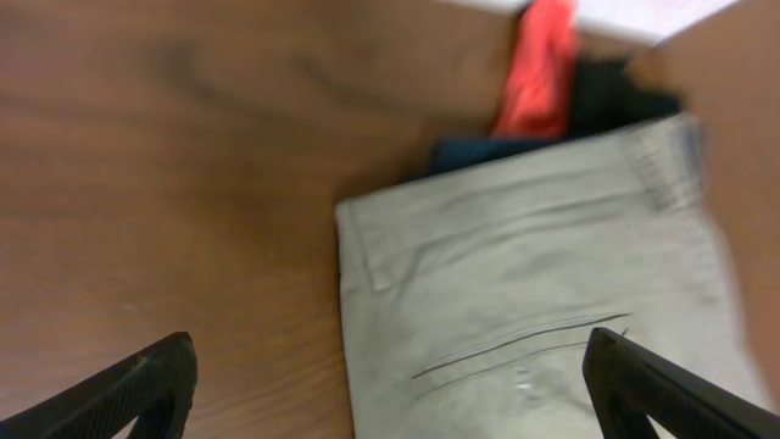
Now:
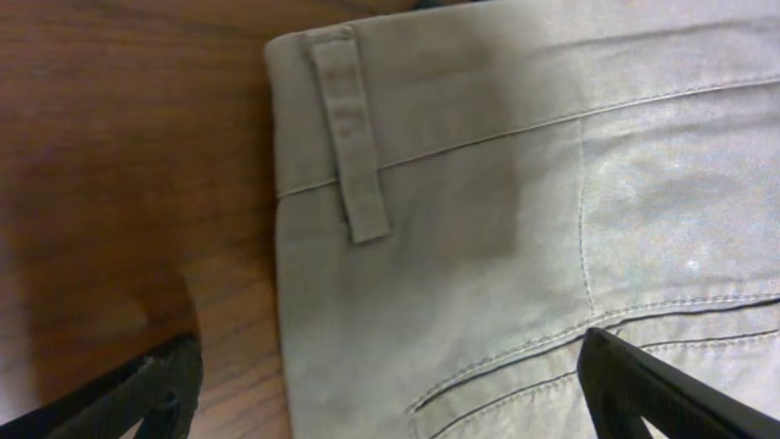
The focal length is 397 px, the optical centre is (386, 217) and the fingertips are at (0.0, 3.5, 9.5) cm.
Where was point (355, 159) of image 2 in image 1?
[374, 255]
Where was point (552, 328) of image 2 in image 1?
[487, 338]
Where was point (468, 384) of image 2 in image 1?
[440, 369]
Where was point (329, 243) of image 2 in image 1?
[364, 293]
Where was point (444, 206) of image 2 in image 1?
[423, 275]
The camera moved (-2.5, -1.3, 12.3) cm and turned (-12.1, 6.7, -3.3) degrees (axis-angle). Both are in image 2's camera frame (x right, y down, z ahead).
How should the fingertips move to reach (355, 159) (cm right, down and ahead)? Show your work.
Same point in image 1: (374, 255)
Lens distortion: small, but the point shifts too little to triangulate reliably
Depth by eye ≈ 11.6 cm
Right of the camera = (x - centre x) * depth / focal length = (355 - 386) * 11.6 / 397 = -0.9 cm
Down from the camera = (y - centre y) * depth / focal length = (159 - 217) * 11.6 / 397 = -1.7 cm
Offset = (right, down, depth) - fingertips = (-0.9, -1.7, 11.6) - (0.0, 3.5, 9.5) = (-0.9, -5.2, 2.1) cm
Between the fingers? no
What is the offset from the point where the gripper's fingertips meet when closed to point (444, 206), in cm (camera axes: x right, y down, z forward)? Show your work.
Same point in image 1: (423, 275)
Lens distortion: small
Corrected for the turn = (423, 275) rotated by (12.1, -6.7, 3.3) degrees = (375, 191)
Disparity in x = 375 - 444 = -69 px
Pixels from centre = 375 - 386 = -11 px
Depth = (focal length * move right - pixels from centre * move ahead) / disparity = (397 * (-2.5) - (-11) * 12.3) / (-69) = (-992.5 - (-135.3)) / (-69) = -857.2 / (-69) = 12.4 cm
Right of the camera = (x - centre x) * depth / focal length = (444 - 386) * 12.4 / 397 = 1.8 cm
Down from the camera = (y - centre y) * depth / focal length = (206 - 217) * 12.4 / 397 = -0.3 cm
Offset = (right, down, depth) - fingertips = (1.8, -0.3, 12.4) - (0.0, 3.5, 9.5) = (1.8, -3.8, 2.9) cm
Between the fingers? no
